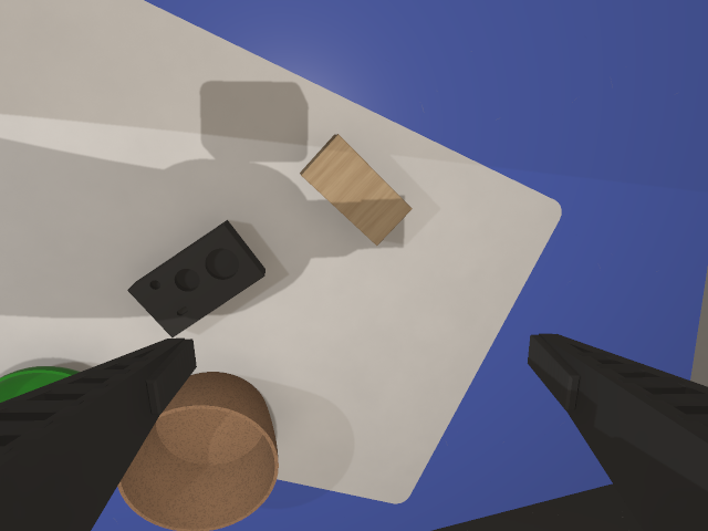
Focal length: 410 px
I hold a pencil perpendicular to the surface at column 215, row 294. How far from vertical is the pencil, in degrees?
0 deg
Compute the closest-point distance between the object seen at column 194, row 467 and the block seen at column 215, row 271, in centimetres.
4.7 centimeters
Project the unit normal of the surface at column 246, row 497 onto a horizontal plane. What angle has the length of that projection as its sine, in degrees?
83 deg
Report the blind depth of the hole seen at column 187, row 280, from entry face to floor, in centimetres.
0.8 centimeters
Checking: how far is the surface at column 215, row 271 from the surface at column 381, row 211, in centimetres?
15.9 centimeters
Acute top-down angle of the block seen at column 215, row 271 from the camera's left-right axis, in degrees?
32 deg
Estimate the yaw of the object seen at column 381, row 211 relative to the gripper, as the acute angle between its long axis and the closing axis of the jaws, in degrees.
45 deg
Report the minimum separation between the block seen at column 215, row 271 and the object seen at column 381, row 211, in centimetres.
7.9 centimeters
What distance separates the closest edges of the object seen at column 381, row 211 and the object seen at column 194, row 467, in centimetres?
18.7 centimeters
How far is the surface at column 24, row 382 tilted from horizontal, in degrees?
32 deg
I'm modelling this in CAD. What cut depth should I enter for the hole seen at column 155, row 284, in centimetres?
0.5 centimeters
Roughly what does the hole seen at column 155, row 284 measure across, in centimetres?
0.9 centimeters
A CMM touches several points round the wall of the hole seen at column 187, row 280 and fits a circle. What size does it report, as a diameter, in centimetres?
2.1 centimeters
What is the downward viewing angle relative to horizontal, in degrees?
70 deg
